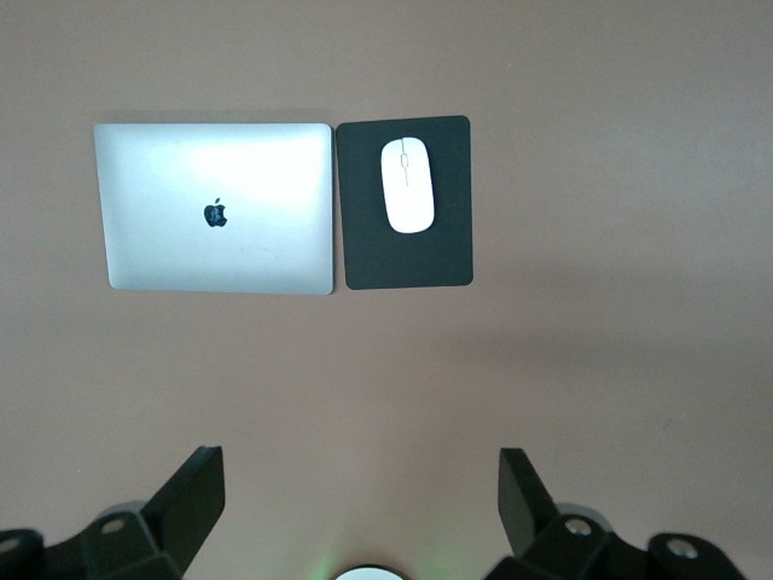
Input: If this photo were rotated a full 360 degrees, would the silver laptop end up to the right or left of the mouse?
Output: left
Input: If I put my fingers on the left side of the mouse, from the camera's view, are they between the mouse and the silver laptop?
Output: yes
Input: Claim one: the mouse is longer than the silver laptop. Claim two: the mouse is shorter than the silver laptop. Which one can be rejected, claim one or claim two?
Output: claim one
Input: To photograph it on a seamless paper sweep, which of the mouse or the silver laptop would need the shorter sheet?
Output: the mouse
